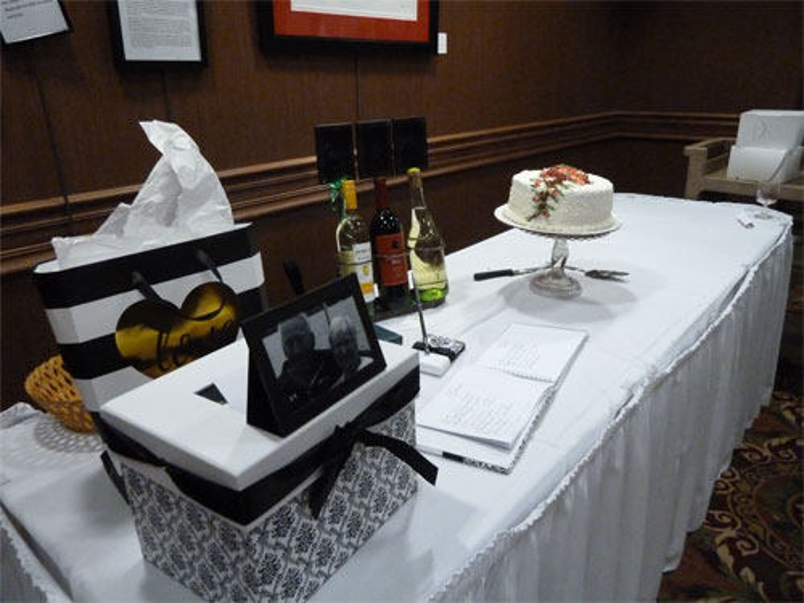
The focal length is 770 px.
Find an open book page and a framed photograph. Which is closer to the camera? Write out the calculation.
Open book page: pixel (484, 406), depth ~ 110.0 cm
Framed photograph: pixel (309, 356), depth ~ 80.7 cm
Compare the depths: 80.7 < 110.0
Answer: framed photograph
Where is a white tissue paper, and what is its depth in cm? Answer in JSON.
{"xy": [158, 205], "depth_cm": 102.4}
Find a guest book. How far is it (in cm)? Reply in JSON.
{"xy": [499, 396], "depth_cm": 112.4}
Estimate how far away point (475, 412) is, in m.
1.086
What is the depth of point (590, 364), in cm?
124.6
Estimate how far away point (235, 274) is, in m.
1.055
